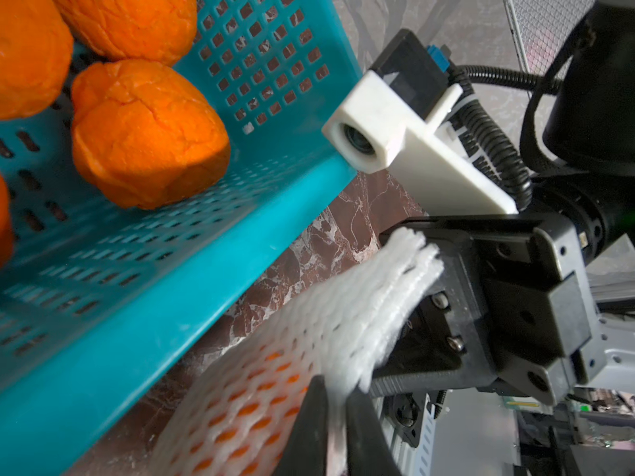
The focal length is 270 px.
**Question:** Please tell me whether point <80, 269> or point <430, 449> is farther from the camera.
**Answer:** Point <430, 449>.

**Question:** Looking at this photo, what's the depth of the orange seen at <246, 411> (mm)?
**Answer:** 87 mm.

**Question:** Relative to the camera, is point <46, 253> nearer than point <35, 17>? Return a boolean.
**Answer:** False

**Question:** Between point <539, 355> and point <31, 129>, which is further from where the shot was taken?
**Answer:** Point <31, 129>.

**Question:** Can you tell how far point <576, 370> is from the camera (mm)?
**Answer:** 94 mm.

**Question:** Quick check: how far is point <35, 17> from point <46, 253> (mm)?
**Answer:** 86 mm.

